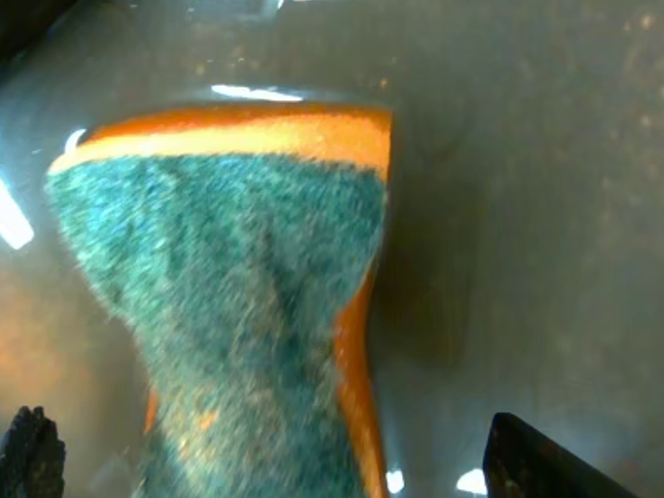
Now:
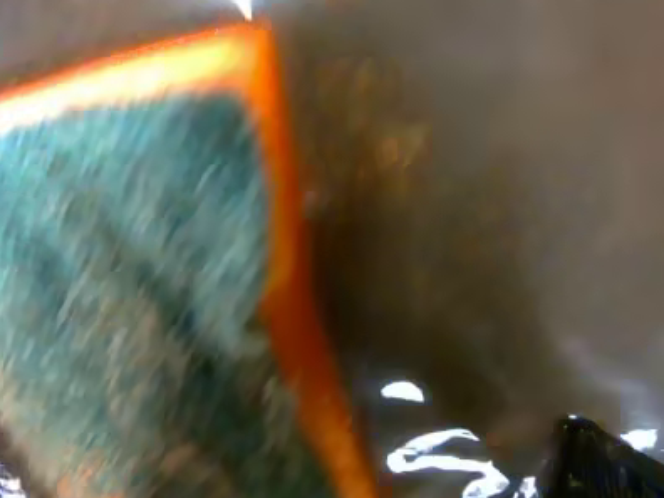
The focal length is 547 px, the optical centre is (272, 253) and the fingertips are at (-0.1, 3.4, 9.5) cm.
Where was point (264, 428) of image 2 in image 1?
[316, 390]
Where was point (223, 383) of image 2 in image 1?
[301, 352]
